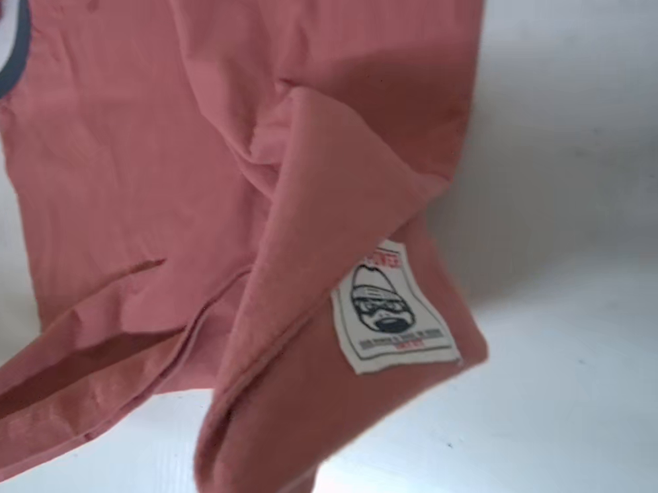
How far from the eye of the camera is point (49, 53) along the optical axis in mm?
373

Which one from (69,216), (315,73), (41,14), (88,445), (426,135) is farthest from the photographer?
(41,14)

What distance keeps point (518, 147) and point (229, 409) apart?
0.601 feet

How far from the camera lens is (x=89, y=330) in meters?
0.285

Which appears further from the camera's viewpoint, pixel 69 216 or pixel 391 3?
pixel 69 216

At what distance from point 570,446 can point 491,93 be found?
149 millimetres

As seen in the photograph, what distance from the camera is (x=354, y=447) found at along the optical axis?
233mm

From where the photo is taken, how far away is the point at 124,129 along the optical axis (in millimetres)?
324

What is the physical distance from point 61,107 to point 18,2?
0.143 metres

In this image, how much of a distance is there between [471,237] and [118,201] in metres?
0.243

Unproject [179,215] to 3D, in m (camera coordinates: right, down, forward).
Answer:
(-0.103, -0.020, 0.293)

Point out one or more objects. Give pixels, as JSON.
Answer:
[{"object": "white label", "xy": [395, 310]}]

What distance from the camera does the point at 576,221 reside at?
0.215 metres

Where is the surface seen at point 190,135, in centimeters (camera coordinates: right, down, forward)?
(-9.7, -7.2, 29.8)

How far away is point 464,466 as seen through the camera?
21.6 centimetres

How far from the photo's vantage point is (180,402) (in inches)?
10.76

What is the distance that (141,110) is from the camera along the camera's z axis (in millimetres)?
319

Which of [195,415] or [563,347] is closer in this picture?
[563,347]
